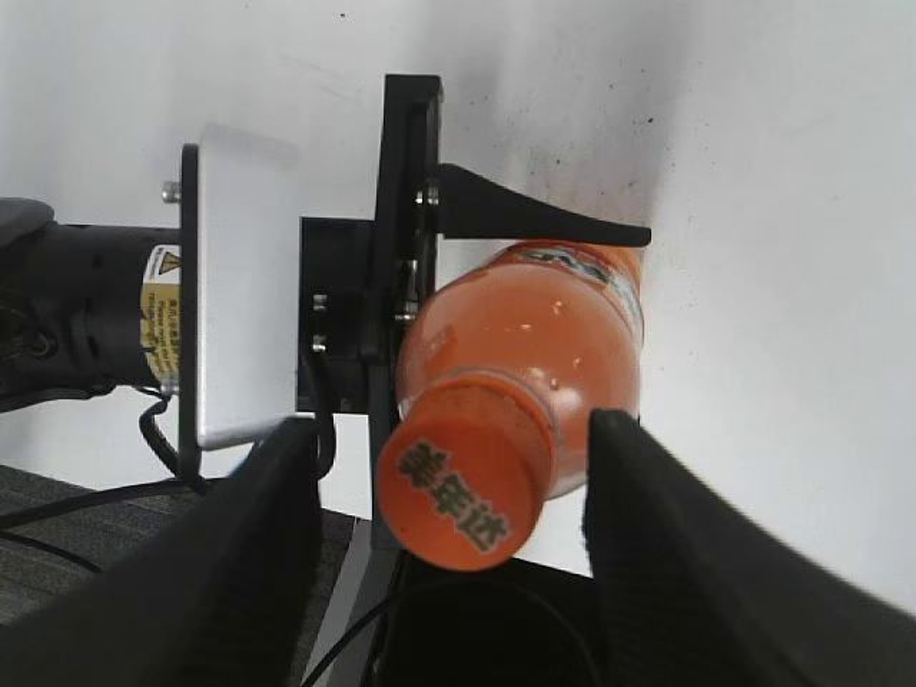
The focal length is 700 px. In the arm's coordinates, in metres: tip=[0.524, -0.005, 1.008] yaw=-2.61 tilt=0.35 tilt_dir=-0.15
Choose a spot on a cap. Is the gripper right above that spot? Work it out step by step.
Cap: pixel (461, 488)
Going straight down, the gripper lands at: (454, 464)
Gap right in the image ≈ 0.003 m
Gap up in the image ≈ -0.001 m
Image right, in the arm's axes = (cos(yaw), sin(yaw)) = (cos(-2.61), sin(-2.61)) = (-0.862, -0.507)
Image up, in the arm's axes = (-sin(yaw), cos(yaw)) = (0.507, -0.862)
Move = gap right × image right + gap up × image up = 0.003 × (-0.862, -0.507) + (-0.001) × (0.507, -0.862) = (-0.003, -0.001) m
Goal = tip + move = (0.524, -0.005) + (-0.003, -0.001) = (0.521, -0.006) m
Distance to move = √((-0.003)² + (-0.001)²) = 0.003 m
Lined up (within 0.02 m)? 0.003 < 0.02, so yes
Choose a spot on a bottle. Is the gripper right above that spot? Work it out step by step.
Bottle: pixel (550, 335)
Going straight down, the gripper lands at: (454, 464)
Gap right in the image ≈ 0.011 m
Gap up in the image ≈ 0.015 m
Image right, in the arm's axes = (cos(yaw), sin(yaw)) = (cos(-2.61), sin(-2.61)) = (-0.862, -0.507)
Image up, in the arm's axes = (-sin(yaw), cos(yaw)) = (0.507, -0.862)
Move = gap right × image right + gap up × image up = 0.011 × (-0.862, -0.507) + 0.015 × (0.507, -0.862) = (-0.002, -0.019) m
Goal = tip + move = (0.524, -0.005) + (-0.002, -0.019) = (0.522, -0.024) m
Distance to move = √((-0.002)² + (-0.019)²) = 0.019 m
Lined up (within 0.02 m)? 0.019 < 0.02, so yes
